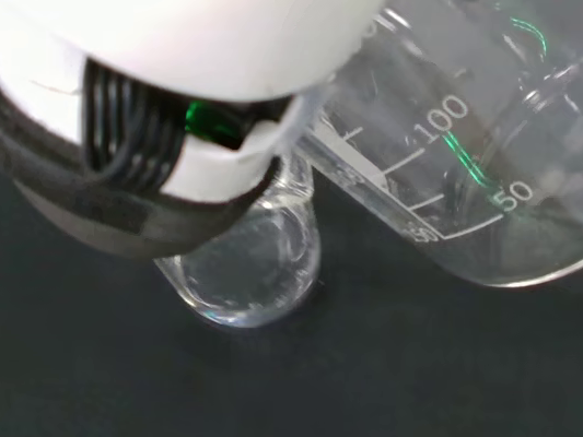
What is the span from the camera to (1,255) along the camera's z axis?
0.307 metres

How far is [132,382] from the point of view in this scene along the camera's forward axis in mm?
270

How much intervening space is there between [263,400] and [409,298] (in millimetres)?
71

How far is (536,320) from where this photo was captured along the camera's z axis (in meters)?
0.260

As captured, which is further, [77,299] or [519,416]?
[77,299]

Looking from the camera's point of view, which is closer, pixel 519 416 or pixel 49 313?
pixel 519 416

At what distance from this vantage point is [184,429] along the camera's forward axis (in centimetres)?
25.8

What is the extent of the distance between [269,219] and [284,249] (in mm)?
16

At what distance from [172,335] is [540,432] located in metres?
0.145

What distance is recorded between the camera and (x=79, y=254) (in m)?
0.301

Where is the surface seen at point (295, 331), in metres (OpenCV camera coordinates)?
(0.002, 0.046, 0.271)

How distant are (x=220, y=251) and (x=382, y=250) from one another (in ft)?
0.229

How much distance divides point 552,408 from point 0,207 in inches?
10.08

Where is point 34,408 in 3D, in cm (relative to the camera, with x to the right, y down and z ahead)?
(-10.4, 7.7, 27.0)

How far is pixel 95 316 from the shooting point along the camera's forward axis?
0.938 feet

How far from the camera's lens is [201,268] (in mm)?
288

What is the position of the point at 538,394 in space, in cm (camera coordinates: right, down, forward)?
(9.0, 6.5, 24.7)

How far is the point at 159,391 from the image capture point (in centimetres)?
26.6

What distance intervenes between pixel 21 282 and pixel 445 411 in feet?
0.622

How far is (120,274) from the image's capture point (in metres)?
0.294
